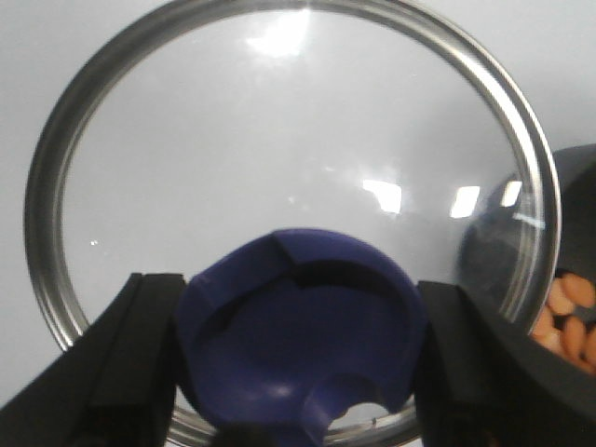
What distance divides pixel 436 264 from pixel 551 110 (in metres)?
0.129

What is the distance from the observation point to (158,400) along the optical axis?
83mm

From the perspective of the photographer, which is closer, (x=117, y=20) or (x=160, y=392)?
(x=160, y=392)

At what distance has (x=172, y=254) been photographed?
12.05 inches

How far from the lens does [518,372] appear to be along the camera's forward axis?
0.079m

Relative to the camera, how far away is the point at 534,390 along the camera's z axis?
75 millimetres

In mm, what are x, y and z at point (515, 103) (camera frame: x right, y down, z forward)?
(74, -34, 157)

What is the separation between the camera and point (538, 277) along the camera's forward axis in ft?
0.595

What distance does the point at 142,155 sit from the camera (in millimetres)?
304

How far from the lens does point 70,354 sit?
8.0cm

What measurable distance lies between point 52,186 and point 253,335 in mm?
100

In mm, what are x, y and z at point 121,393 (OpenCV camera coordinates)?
(-29, 31, 76)

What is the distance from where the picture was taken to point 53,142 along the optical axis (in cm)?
15.4

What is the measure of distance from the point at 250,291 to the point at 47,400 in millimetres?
40

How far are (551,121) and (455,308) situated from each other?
0.850 ft

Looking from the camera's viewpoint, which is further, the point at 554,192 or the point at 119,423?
the point at 554,192

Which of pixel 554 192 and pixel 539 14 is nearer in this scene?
pixel 554 192

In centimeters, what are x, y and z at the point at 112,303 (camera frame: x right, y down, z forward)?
(-3.8, 2.1, 9.5)

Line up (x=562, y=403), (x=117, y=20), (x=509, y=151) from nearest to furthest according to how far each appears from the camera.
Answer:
(x=562, y=403), (x=509, y=151), (x=117, y=20)

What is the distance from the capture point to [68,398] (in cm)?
7.1

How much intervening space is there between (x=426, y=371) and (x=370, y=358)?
0.039ft

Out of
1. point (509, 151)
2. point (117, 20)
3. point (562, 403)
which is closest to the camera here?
point (562, 403)
